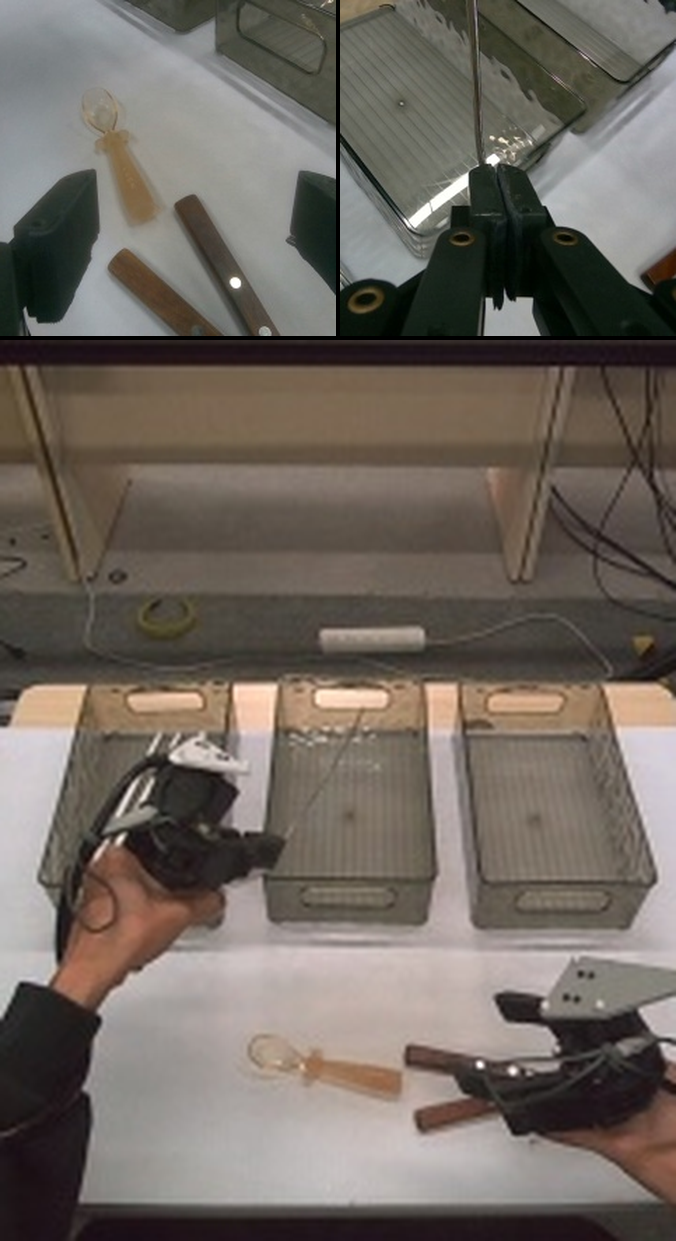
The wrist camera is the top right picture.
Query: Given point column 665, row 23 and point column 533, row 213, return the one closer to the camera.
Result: point column 533, row 213
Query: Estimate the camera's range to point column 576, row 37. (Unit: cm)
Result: 38.1 centimetres
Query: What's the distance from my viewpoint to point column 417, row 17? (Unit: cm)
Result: 31.9 centimetres
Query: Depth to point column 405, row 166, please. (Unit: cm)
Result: 25.0 centimetres
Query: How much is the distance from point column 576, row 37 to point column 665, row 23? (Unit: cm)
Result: 9.2 centimetres
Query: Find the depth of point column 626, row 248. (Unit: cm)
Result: 26.8 centimetres
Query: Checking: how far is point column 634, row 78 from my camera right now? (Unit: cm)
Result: 25.5 centimetres
